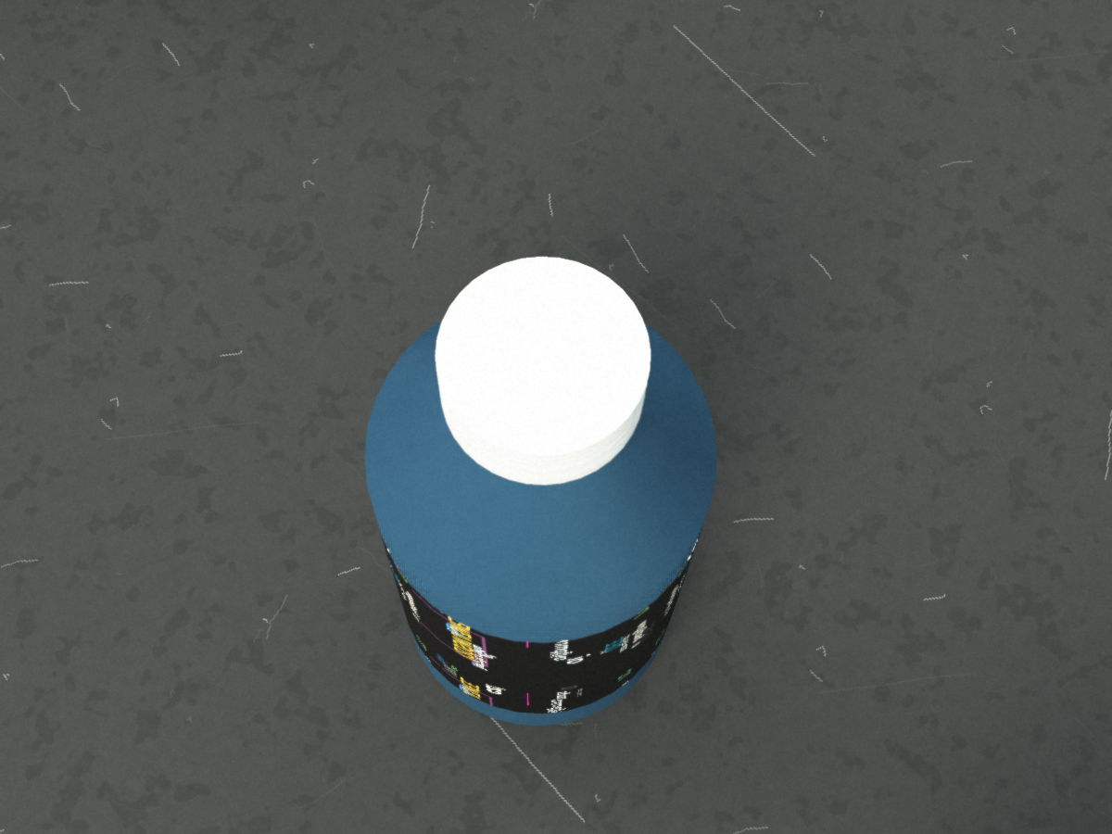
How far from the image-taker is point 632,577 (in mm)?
254

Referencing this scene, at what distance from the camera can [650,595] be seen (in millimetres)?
263

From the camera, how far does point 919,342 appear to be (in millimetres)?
376

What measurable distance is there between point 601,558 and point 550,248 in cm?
14.8

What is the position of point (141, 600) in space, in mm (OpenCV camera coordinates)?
(-90, 40, 352)

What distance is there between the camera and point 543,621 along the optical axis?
0.254 meters

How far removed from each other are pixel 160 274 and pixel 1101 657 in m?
0.229

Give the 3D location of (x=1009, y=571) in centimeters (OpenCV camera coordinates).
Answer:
(10.0, 3.4, 35.7)

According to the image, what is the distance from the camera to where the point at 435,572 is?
0.834ft

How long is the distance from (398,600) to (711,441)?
0.113m

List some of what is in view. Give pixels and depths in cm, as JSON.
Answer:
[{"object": "bottle", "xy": [540, 490], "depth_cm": 23.7}]

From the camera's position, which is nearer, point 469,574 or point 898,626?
point 469,574

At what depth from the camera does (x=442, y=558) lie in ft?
0.826

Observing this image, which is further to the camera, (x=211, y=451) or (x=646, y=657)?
(x=211, y=451)

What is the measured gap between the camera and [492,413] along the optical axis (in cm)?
22.3

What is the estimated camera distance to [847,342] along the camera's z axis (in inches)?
14.77

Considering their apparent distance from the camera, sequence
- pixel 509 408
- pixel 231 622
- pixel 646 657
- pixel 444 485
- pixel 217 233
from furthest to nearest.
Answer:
pixel 217 233
pixel 231 622
pixel 646 657
pixel 444 485
pixel 509 408

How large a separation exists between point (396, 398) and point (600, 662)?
0.067 meters
